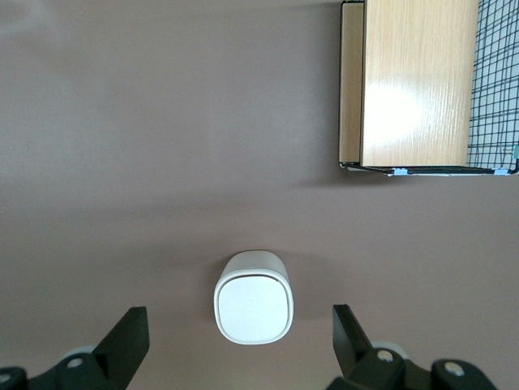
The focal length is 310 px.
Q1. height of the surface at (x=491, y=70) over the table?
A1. 17.8cm

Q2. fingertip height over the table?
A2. 47.0cm

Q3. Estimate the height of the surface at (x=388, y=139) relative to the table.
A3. 14.6cm

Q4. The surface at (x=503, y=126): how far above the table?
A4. 20.8cm

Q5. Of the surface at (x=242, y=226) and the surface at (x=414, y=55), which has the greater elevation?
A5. the surface at (x=414, y=55)

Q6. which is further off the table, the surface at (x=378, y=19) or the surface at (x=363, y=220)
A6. the surface at (x=378, y=19)

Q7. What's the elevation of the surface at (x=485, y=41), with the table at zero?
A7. 16.1cm

